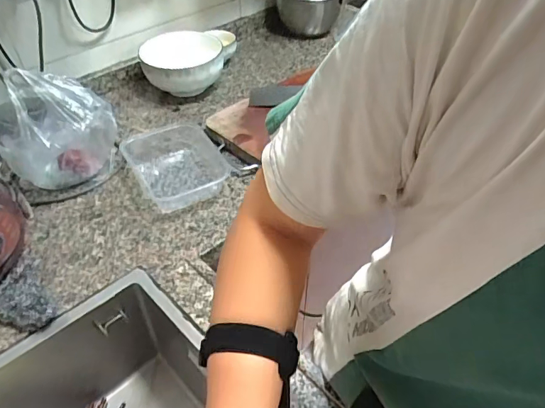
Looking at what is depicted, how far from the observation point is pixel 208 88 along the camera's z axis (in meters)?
1.083

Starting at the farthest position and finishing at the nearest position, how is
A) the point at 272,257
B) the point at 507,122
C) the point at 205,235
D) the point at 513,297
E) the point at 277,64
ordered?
the point at 277,64 > the point at 205,235 > the point at 272,257 > the point at 513,297 > the point at 507,122

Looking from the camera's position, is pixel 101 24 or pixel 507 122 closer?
pixel 507 122

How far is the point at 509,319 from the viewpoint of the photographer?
244 millimetres

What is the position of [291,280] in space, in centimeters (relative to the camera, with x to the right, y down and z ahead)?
(1.5, 6.2, 34.4)

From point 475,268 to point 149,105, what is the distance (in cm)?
92.2

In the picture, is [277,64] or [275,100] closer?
[275,100]

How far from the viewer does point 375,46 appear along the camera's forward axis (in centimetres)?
24.1

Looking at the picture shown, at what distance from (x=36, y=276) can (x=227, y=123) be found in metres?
0.474

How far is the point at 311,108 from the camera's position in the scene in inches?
11.52

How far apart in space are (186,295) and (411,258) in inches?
16.93

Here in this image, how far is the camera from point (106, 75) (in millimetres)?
1081

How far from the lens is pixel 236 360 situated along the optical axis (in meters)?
0.307

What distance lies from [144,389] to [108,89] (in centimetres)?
73.3

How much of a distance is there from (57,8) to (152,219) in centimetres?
53.8

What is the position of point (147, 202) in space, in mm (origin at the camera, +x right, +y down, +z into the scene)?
(-223, -2, 777)

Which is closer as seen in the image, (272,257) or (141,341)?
(272,257)

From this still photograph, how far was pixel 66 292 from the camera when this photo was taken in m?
0.641

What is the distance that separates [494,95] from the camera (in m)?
0.207

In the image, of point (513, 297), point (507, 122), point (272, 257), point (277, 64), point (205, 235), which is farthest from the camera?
point (277, 64)

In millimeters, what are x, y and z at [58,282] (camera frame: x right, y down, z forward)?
(-328, 121, 657)

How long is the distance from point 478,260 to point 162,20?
1093 millimetres

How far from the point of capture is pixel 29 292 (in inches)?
24.28
